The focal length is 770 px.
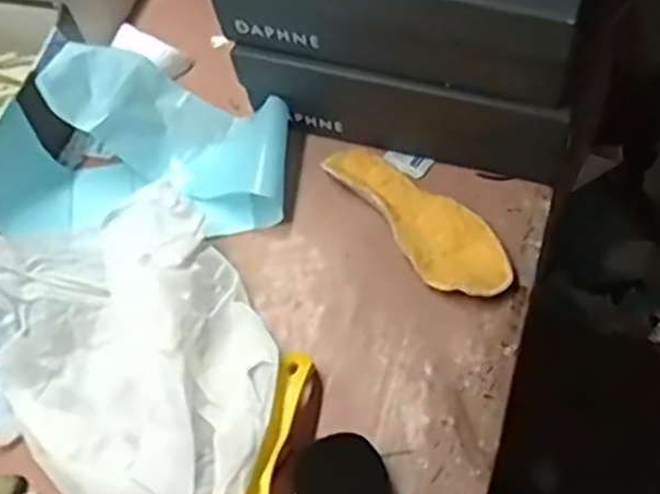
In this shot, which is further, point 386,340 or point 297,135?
point 297,135

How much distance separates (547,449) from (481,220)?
65.0 centimetres

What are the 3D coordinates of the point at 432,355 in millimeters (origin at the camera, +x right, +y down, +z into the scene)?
(84, 88, 623)

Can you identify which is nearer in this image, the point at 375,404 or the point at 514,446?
the point at 375,404

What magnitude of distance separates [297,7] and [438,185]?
0.631ft

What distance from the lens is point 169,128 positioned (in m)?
0.759

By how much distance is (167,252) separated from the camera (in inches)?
26.23

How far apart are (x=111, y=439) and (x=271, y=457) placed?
0.133 meters

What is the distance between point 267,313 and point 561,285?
0.461 metres

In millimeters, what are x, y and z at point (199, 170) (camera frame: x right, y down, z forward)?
(-115, -70, 750)

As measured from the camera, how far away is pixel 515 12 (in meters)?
0.550

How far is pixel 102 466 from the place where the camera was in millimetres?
605

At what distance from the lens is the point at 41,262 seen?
2.161 feet

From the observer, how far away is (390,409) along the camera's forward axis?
1.979 feet

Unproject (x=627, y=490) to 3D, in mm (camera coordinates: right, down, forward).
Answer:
(479, 395, 1178)

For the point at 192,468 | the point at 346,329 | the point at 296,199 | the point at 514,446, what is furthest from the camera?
the point at 514,446

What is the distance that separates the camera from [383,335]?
0.636m

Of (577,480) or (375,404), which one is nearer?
(375,404)

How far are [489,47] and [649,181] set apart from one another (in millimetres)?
553

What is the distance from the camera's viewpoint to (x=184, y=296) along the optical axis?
641mm

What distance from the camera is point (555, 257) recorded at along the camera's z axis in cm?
99.7

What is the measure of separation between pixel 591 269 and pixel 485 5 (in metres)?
0.565

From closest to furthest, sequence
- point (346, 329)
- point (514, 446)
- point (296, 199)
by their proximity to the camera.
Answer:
point (346, 329), point (296, 199), point (514, 446)
